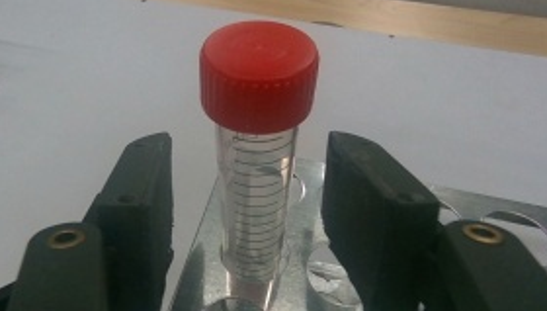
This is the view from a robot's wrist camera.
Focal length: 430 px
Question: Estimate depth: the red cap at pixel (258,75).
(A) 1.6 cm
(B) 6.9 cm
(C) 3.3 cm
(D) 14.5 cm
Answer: (B)

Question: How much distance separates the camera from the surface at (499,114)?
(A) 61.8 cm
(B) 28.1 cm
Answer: (B)

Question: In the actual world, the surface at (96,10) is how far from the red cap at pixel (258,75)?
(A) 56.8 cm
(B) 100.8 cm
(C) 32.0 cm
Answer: (C)

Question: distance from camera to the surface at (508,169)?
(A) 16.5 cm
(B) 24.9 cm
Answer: (B)

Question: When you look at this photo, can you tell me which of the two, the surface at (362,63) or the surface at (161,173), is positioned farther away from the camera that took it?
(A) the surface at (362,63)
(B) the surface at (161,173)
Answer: (A)

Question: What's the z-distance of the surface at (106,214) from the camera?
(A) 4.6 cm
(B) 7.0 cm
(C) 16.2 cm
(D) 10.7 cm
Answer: (B)

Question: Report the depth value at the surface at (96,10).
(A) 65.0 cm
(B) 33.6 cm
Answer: (B)

